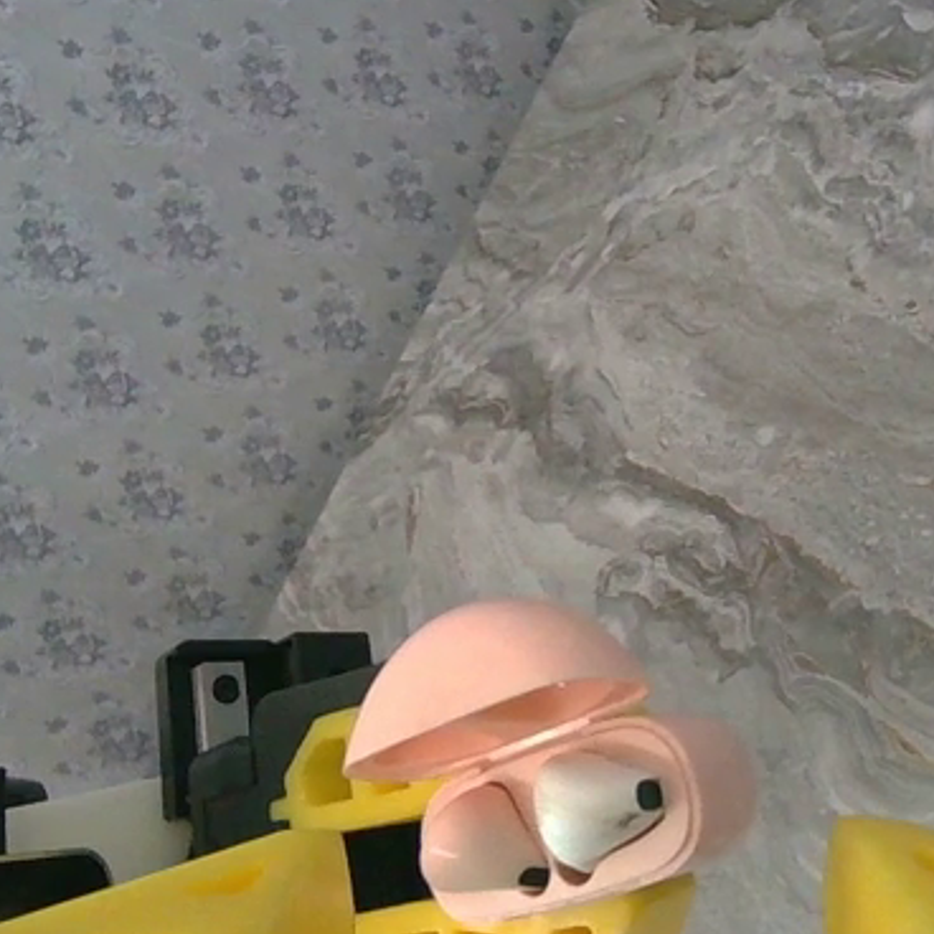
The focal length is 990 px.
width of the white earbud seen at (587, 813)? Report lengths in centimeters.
1.5
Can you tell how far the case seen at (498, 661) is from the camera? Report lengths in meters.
0.122
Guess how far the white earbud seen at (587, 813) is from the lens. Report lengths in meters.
0.120
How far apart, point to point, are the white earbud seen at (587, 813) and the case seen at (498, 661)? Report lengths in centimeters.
2.1
